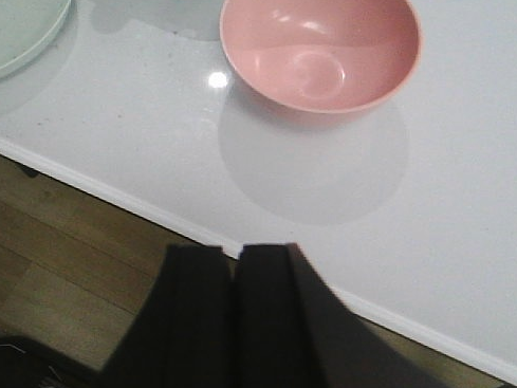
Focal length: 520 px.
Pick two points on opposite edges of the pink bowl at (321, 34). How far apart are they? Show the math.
Actual size ~ 13.3 cm
Edges: (221, 33), (419, 33)
Apparent size = 419 - 221 = 198 px
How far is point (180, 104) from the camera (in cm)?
38.9
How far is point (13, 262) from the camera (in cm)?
111.1
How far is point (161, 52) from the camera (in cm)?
41.0
